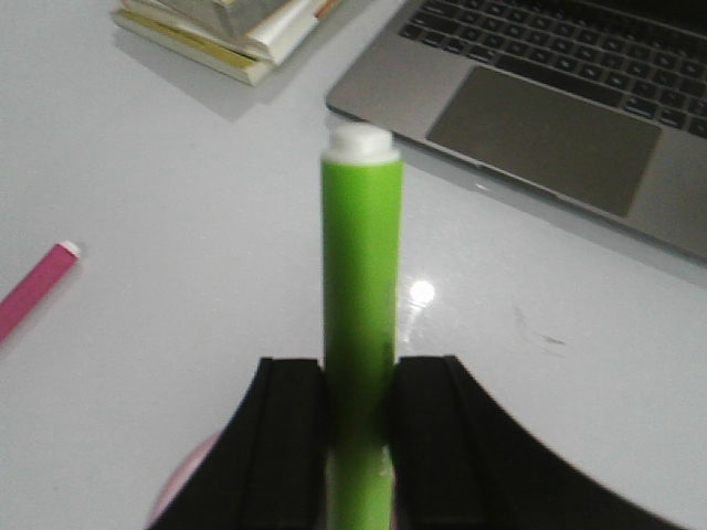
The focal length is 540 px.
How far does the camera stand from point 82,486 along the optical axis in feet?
0.902

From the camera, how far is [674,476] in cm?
26.3

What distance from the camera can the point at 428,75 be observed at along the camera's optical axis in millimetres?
410

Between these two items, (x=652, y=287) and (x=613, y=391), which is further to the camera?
(x=652, y=287)

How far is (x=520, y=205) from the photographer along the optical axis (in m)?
0.353

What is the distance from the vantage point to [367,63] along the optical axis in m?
0.421

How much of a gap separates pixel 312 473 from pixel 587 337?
262 millimetres

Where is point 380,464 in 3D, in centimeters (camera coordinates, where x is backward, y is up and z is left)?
(-11.5, -4.5, -0.6)

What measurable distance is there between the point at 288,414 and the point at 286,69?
0.385 metres

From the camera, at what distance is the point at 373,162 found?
0.300ft

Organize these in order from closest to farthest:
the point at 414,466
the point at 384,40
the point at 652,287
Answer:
the point at 414,466 → the point at 652,287 → the point at 384,40

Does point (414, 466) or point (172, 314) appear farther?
point (172, 314)

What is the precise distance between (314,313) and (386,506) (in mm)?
202

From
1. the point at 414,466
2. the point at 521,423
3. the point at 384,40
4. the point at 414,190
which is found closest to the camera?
the point at 414,466

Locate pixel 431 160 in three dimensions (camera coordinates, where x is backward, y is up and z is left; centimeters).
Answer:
(-37.8, 6.4, -5.6)

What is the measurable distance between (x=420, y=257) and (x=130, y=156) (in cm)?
22.2

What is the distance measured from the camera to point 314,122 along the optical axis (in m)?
0.403

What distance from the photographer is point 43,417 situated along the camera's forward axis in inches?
11.60

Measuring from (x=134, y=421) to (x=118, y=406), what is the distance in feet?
0.042

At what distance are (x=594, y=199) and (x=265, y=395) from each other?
0.301m

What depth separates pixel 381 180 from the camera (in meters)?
0.093

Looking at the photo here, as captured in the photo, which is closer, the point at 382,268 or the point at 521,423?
the point at 382,268

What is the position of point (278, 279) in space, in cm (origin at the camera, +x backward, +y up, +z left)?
(-33.3, -1.7, 4.4)
